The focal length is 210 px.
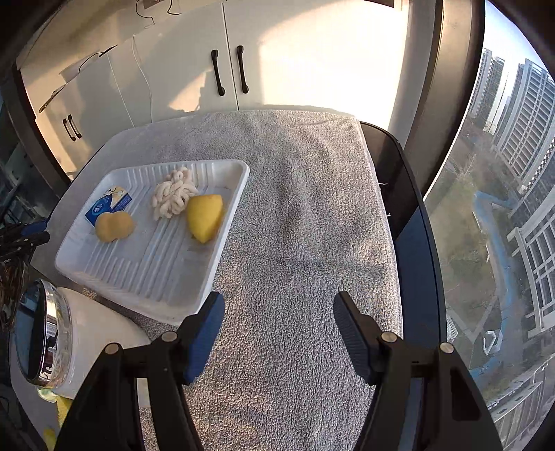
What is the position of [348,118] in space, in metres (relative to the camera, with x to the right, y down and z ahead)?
(0.140, -0.246, 0.361)

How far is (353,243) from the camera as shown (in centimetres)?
20.5

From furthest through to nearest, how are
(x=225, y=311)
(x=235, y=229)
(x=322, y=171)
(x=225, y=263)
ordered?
(x=322, y=171) > (x=235, y=229) > (x=225, y=263) > (x=225, y=311)

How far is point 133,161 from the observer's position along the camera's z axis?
332 millimetres

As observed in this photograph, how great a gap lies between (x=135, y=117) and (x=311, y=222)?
2.204 feet

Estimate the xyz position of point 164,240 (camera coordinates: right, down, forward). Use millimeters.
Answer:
(-130, -1, 220)

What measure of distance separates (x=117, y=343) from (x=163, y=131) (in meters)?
0.479

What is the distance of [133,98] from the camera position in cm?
42.0

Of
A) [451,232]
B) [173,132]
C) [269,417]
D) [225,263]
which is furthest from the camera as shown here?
[451,232]

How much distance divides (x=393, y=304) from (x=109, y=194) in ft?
1.281

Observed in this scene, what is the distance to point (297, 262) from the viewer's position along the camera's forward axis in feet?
0.655

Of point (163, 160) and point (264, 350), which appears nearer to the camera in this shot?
point (264, 350)

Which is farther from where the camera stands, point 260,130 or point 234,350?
point 260,130

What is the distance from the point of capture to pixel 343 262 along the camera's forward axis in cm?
19.8

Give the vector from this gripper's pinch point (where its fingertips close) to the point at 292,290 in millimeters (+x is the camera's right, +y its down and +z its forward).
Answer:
(12, 8, 55)

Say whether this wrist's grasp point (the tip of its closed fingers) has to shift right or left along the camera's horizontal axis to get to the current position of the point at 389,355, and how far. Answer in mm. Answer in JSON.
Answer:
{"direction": "right", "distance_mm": 40}

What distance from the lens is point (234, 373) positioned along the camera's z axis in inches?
5.79

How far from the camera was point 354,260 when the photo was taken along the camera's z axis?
0.647 ft

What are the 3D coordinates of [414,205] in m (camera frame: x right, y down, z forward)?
(0.183, -0.047, 0.241)

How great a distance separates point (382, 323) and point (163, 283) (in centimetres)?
21.5

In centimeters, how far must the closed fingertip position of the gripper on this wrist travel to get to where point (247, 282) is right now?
6.9

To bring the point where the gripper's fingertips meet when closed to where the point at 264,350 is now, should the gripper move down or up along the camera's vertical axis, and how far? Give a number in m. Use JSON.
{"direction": "down", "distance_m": 0.053}

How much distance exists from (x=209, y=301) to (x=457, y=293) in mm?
756

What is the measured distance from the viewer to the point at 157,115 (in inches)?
19.03

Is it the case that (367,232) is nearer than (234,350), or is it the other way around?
(234,350)

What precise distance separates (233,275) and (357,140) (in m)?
0.291

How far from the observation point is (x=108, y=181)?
0.270m
